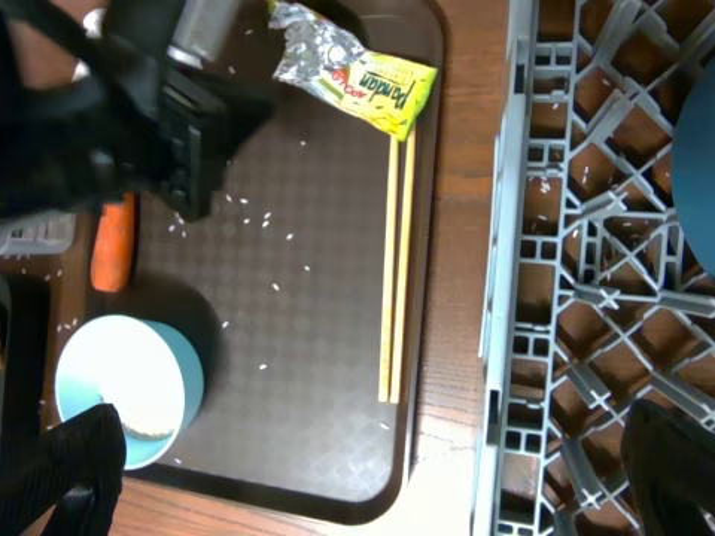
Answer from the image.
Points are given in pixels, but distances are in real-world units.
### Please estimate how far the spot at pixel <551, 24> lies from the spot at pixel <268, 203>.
24.8 centimeters.

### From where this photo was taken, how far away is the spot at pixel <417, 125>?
36.1 centimeters.

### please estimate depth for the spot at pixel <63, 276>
45.6 centimeters.

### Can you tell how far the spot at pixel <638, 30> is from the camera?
31.6 centimeters.

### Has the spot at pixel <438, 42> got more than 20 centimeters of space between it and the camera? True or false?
True.

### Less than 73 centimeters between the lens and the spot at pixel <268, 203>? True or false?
True.

